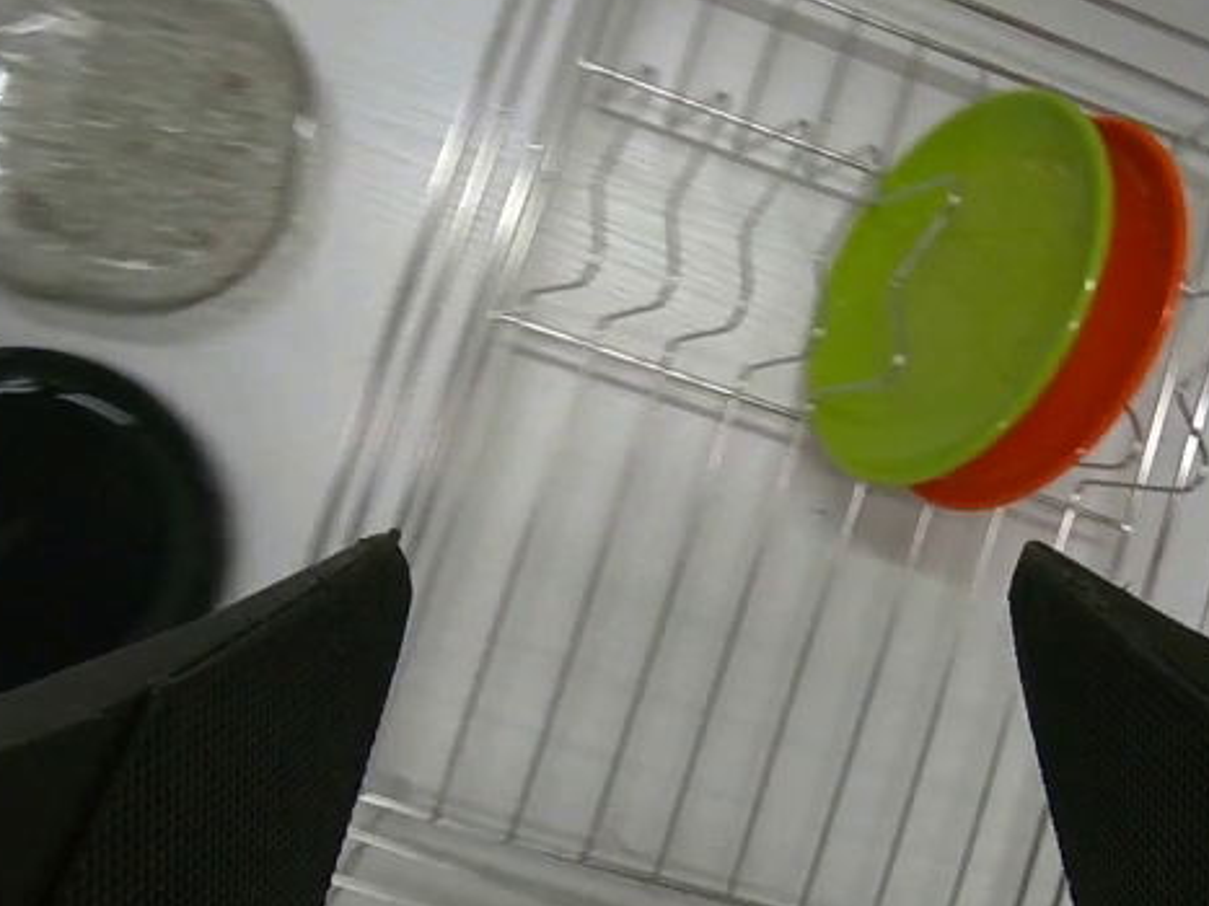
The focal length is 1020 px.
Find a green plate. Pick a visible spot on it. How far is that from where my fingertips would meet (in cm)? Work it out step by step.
Where the fingertips would meet: pixel (706, 563), depth ≈ 14.9 cm
Green plate: pixel (992, 286), depth ≈ 33.9 cm
Forward = object depth − fingertip depth = 33.9 − 14.9 = 19.0 cm
Right of the fingertips ≈ 8.8 cm
Down from the fingertips ≈ -7.1 cm
Distance = √(forward² + right² + down²) = √(19.0² + 8.8² + (-7.1)²) = 22.1 cm
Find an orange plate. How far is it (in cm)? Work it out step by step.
Position in the image: (1137, 304)
Opposite edges: (994, 505), (1169, 155)
Apparent size = √((1169 − 994)² + (505 − 155)²) = 391 px
Physical size ≈ 12.3 cm
Depth = focal length × physical size / apparent size = 1020 × 12.3 / 391 = 32.1 cm
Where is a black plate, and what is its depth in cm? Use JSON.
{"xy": [71, 513], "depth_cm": 38.6}
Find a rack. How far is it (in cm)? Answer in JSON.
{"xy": [710, 707], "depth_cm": 42.5}
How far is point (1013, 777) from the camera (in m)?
0.442
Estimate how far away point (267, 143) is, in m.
0.409
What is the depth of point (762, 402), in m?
0.431
